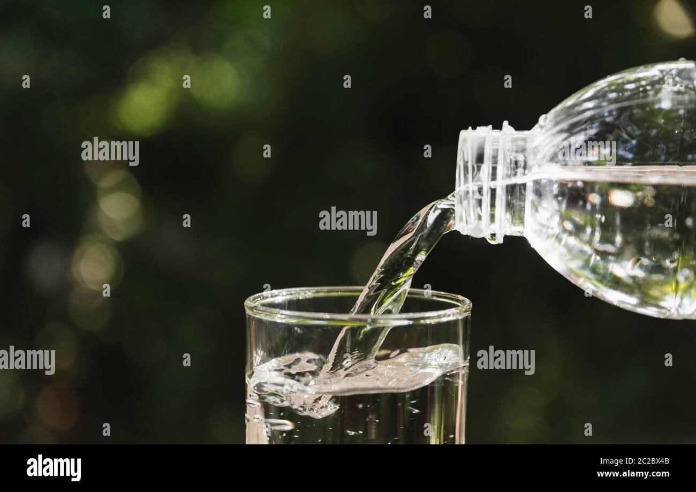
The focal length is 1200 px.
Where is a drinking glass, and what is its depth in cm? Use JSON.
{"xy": [369, 374], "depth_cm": 29.6}
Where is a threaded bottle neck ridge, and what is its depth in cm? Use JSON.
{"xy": [491, 182], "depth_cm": 32.9}
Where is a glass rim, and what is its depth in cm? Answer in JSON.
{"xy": [348, 318], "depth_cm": 28.6}
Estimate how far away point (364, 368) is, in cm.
29.5
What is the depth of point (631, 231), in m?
0.328
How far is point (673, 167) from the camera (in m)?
0.325
